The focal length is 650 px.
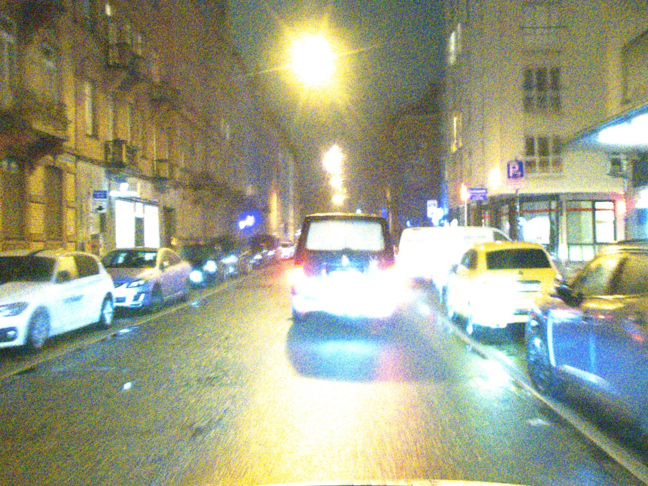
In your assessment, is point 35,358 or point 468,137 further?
point 468,137

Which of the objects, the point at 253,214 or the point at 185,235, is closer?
the point at 185,235

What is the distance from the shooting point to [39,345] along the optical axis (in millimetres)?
9411

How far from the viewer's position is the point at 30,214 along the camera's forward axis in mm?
19082

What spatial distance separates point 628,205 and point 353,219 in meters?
9.25

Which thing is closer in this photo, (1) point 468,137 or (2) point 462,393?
(2) point 462,393

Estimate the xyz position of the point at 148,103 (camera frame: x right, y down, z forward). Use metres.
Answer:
(-8.02, -6.09, 30.34)

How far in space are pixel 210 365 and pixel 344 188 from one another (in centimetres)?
400

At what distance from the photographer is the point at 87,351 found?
966cm

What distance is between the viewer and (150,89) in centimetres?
3076

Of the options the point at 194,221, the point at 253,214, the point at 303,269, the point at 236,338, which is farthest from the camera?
the point at 253,214

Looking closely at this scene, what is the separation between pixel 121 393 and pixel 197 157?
34.9 m

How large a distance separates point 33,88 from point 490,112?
20808 millimetres

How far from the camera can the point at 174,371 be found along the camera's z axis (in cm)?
785

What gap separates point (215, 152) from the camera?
4641cm

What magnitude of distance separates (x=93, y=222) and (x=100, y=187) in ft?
3.79

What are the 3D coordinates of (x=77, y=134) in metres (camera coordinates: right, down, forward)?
(-8.36, -3.51, 22.59)

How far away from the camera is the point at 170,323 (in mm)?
12652

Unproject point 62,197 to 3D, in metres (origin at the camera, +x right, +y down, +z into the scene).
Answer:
(-8.40, -1.41, 21.51)

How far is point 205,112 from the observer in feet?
143

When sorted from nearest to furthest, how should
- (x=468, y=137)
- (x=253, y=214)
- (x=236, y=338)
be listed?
(x=236, y=338), (x=468, y=137), (x=253, y=214)

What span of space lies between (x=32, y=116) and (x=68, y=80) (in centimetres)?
477

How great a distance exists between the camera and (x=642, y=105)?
1162 cm
